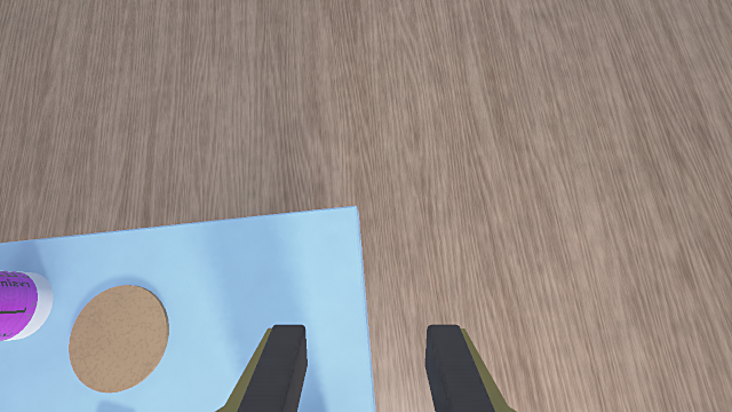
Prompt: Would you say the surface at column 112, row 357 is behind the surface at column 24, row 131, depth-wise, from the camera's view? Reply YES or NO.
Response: NO

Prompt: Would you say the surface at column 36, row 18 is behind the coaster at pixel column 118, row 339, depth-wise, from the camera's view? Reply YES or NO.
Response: YES

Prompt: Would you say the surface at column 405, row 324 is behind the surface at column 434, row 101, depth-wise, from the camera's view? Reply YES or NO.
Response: NO

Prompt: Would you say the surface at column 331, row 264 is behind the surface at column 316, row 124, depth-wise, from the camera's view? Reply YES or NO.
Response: NO

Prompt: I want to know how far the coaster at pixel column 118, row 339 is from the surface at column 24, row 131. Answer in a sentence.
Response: The distance of the coaster at pixel column 118, row 339 from the surface at column 24, row 131 is about 1.286 m.

